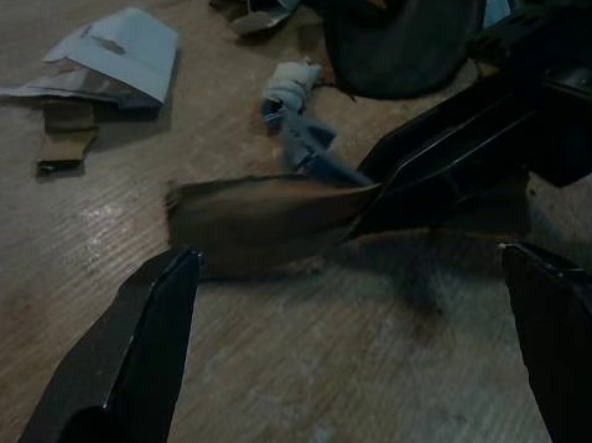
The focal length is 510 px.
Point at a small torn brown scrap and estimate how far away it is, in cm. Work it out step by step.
Pixel: (72, 129)
Edges: (43, 136), (91, 141)
Apparent size = sqrt((91 - 43)^2 + (141 - 136)^2) = 48 px
Real size ≈ 2.3 cm
Distance = focal length * real size / apparent size = 510 * 2.3 / 48 = 24.4 cm
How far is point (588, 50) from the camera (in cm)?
16.7
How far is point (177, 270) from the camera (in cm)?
9.4
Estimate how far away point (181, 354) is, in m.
0.093
